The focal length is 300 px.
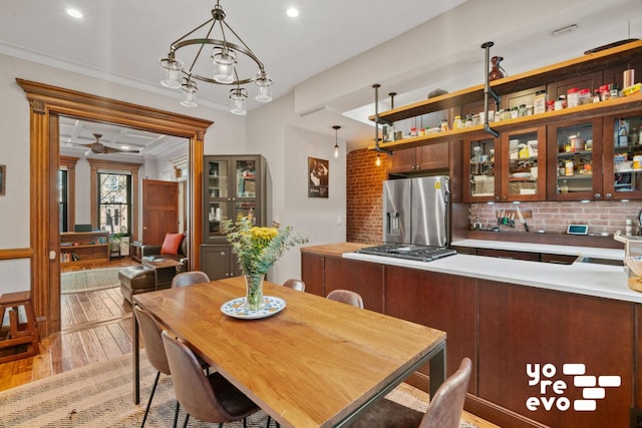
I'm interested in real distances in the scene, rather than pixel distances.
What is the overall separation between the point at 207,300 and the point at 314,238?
2.49 metres

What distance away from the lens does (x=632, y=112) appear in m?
2.69

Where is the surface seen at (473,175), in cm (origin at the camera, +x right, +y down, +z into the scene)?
(196, -49, 378)

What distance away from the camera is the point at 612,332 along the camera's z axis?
1.40 metres

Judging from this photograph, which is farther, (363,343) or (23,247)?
(23,247)

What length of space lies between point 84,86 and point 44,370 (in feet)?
8.91

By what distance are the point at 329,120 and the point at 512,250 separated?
2545 millimetres

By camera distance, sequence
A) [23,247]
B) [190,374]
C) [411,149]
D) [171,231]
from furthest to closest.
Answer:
[171,231], [411,149], [23,247], [190,374]

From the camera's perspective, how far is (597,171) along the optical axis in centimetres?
291

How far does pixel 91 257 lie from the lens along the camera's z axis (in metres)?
7.01

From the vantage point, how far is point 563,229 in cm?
332

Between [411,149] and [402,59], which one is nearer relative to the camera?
[402,59]

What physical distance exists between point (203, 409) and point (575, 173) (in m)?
3.84

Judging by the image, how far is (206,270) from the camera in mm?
3842

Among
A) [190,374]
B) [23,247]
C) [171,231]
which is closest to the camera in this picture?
[190,374]

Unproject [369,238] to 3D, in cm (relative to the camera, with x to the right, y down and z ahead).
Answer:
(86, 43, 524)

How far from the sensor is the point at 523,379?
5.44 ft

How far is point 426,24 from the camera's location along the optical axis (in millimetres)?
2318

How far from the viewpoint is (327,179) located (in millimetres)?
4367

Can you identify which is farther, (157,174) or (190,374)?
(157,174)

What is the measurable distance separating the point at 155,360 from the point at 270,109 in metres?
3.34

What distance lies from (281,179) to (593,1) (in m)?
3.08

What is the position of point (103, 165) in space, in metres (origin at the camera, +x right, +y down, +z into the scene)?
(-5.47, -1.21, 7.43)
